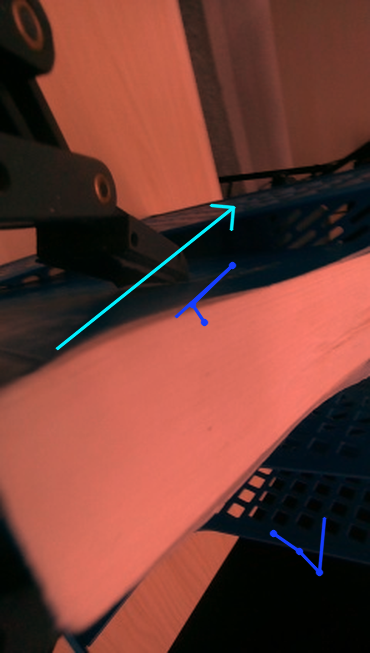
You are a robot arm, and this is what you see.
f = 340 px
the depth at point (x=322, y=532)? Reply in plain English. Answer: 25.8 cm, roughly.
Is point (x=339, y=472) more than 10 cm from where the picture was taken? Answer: Yes
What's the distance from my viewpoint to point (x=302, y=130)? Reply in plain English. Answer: Estimated at 136.5 cm.
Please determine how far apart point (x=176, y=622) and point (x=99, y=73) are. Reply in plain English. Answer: approx 63.4 cm
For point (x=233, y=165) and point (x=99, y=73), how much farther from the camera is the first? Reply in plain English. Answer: Point (x=233, y=165) is 126.7 cm farther back.
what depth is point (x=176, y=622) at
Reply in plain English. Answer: Point (x=176, y=622) sits about 43.6 cm away.
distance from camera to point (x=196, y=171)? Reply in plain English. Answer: It's about 39.5 cm away.
